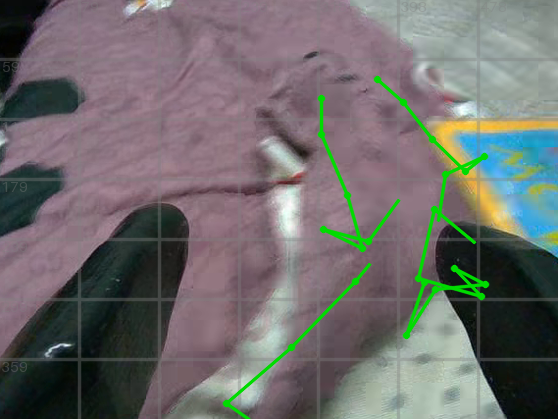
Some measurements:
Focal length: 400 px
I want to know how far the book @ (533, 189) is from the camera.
~24.7 cm.
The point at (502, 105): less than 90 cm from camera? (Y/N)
Y.
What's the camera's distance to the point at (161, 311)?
~8.4 cm.
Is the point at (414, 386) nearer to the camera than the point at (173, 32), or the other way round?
The point at (414, 386).
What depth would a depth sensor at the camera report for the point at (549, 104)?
~40.1 cm.
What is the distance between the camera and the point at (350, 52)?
~42.3 cm.
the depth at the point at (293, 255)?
~15.8 cm.
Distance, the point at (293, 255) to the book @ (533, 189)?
~18.2 cm.
